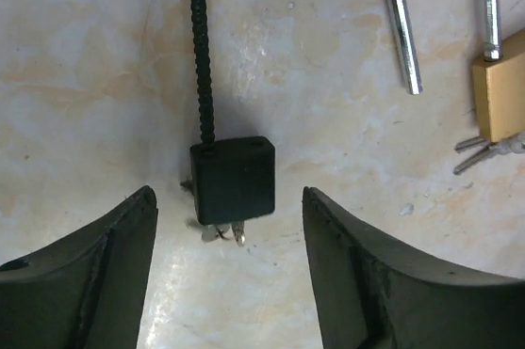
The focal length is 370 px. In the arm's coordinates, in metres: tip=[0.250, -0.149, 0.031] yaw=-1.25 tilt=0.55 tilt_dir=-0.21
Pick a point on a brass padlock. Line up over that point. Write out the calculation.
Brass padlock: pixel (499, 71)
Where the gripper would land: (230, 197)
Error right in the picture ≈ 0.129 m
Error up in the picture ≈ 0.042 m
Picture right, in the arm's axes = (cos(yaw), sin(yaw)) = (cos(-1.25), sin(-1.25)) = (0.315, -0.949)
Picture up, in the arm's axes = (-sin(yaw), cos(yaw)) = (0.949, 0.315)
Move = error right × picture right + error up × picture up = 0.129 × (0.315, -0.949) + 0.042 × (0.949, 0.315) = (0.080, -0.109) m
New position = tip + move = (0.250, -0.149) + (0.080, -0.109) = (0.330, -0.258) m
Length of the move = √(0.080² + (-0.109)²) = 0.135 m
Lined up before the move (within 0.02 m)? 0.135 ≥ 0.02, so no
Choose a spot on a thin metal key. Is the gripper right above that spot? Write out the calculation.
Thin metal key: pixel (509, 145)
Where the gripper would land: (230, 197)
Error right in the picture ≈ 0.163 m
Error up in the picture ≈ -0.001 m
Picture right, in the arm's axes = (cos(yaw), sin(yaw)) = (cos(-1.25), sin(-1.25)) = (0.315, -0.949)
Picture up, in the arm's axes = (-sin(yaw), cos(yaw)) = (0.949, 0.315)
Move = error right × picture right + error up × picture up = 0.163 × (0.315, -0.949) + (-0.001) × (0.949, 0.315) = (0.050, -0.155) m
New position = tip + move = (0.250, -0.149) + (0.050, -0.155) = (0.300, -0.304) m
Length of the move = √(0.050² + (-0.155)²) = 0.163 m
Lined up (within 0.02 m)? 0.163 ≥ 0.02, so no
